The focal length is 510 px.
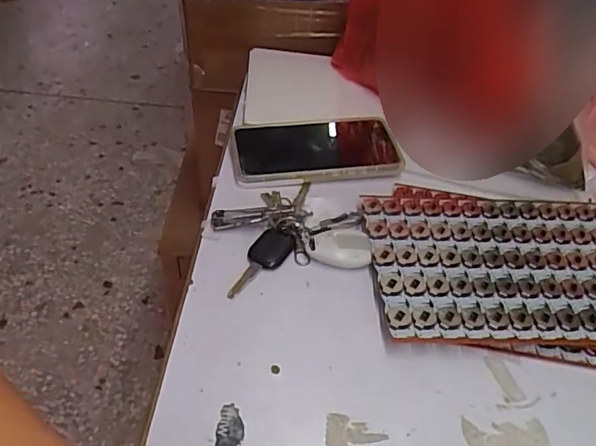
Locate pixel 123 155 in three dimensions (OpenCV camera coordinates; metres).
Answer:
(-0.613, -0.236, 1.797)

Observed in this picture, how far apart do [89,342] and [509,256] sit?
41.99 inches

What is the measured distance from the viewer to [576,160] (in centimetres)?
47.5

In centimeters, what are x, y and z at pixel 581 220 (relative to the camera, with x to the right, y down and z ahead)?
(25.4, -0.2, 45.8)

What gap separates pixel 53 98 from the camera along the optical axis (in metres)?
2.003

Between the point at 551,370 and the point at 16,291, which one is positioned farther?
the point at 16,291

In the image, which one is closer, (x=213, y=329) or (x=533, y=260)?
(x=213, y=329)

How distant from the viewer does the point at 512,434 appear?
0.325m

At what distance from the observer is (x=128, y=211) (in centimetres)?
157.9

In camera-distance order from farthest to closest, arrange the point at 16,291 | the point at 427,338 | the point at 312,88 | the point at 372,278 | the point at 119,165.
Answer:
the point at 119,165 > the point at 16,291 > the point at 312,88 > the point at 372,278 > the point at 427,338

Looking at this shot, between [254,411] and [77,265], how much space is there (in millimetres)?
1212

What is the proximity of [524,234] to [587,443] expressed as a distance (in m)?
0.172

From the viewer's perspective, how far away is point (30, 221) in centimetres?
152.2

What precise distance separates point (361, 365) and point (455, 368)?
0.220 feet

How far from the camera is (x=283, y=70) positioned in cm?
66.5

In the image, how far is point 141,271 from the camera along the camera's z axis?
1385 mm

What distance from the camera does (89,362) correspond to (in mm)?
1169

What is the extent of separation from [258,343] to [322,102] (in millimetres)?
390

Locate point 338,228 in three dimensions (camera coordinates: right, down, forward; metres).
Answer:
(0.034, 0.005, 0.433)

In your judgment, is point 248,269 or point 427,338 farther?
point 248,269

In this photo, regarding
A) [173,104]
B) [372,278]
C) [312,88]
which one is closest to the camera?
[372,278]

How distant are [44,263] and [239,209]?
113.4cm

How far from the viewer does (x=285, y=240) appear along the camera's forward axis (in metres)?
0.420
